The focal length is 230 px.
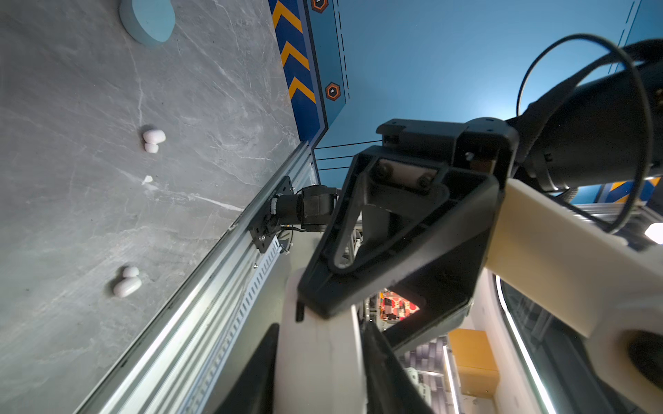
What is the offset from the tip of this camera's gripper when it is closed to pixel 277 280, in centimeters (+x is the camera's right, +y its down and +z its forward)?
(-10.3, 11.5, 43.2)

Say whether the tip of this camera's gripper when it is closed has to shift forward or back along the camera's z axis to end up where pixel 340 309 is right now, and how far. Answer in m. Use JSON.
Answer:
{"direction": "back", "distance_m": 0.020}

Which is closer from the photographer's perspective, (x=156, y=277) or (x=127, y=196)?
(x=127, y=196)

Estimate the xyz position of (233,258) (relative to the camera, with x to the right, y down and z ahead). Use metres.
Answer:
(-0.150, 0.088, 0.389)

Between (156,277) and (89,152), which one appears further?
(156,277)

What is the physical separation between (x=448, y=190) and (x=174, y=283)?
0.314 metres

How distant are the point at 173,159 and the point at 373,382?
312mm

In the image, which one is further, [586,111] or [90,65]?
[90,65]

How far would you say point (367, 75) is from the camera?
0.633 meters

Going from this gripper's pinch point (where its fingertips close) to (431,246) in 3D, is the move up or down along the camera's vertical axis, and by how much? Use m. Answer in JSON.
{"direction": "up", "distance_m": 0.036}

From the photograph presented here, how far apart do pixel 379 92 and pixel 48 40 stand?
620 millimetres

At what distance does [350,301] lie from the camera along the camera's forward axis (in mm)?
74

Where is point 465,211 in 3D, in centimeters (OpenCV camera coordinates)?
(5.2, 0.3, 8.4)

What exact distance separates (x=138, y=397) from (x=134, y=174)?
0.707 feet

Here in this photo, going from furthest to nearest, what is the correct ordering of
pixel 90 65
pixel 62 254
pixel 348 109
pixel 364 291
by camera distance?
pixel 348 109
pixel 90 65
pixel 62 254
pixel 364 291

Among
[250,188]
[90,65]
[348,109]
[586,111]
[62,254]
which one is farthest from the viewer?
[348,109]

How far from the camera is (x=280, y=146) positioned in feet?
1.849

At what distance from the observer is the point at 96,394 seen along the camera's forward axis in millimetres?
206

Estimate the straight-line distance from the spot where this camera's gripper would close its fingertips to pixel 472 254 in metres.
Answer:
0.081

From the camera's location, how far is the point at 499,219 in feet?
0.387

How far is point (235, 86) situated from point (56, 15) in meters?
0.234

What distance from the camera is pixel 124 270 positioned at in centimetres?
22.6

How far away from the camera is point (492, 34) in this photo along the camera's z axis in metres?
0.541

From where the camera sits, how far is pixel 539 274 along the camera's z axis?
0.109 metres

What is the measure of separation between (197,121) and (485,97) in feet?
2.230

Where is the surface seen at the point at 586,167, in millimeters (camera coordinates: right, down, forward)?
(146, -18, 129)

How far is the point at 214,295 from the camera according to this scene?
1.126 feet
